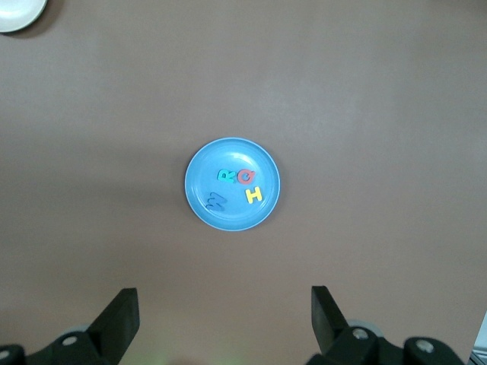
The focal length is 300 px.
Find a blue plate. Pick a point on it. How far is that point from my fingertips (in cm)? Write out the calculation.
Where the fingertips would meet: pixel (225, 290), depth ≈ 16.4 cm
Blue plate: pixel (215, 214), depth ≈ 63.5 cm
Forward = object depth − fingertip depth = 63.5 − 16.4 = 47.1 cm
Right of the fingertips ≈ -5.2 cm
Down from the fingertips ≈ 0.7 cm
Total distance = √(forward² + right² + down²) = √(47.1² + (-5.2)² + 0.7²) = 47.4 cm
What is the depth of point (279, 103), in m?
0.606
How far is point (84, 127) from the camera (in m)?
0.610
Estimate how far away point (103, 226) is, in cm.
64.8
